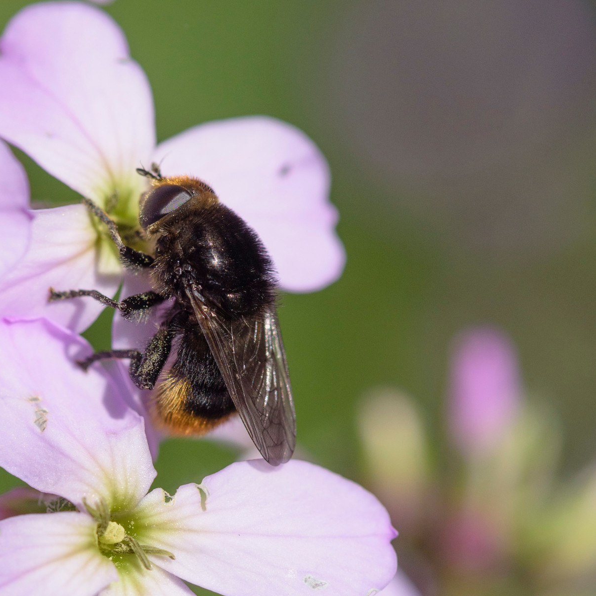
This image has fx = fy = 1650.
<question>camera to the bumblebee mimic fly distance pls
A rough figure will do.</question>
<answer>7 cm</answer>
